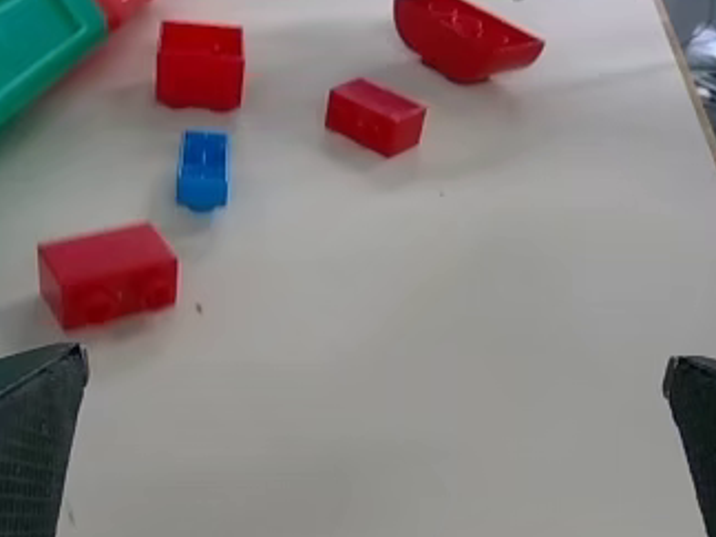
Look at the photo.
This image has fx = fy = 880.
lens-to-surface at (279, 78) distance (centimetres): 35.8
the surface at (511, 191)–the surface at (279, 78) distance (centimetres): 10.9
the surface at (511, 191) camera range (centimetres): 31.3
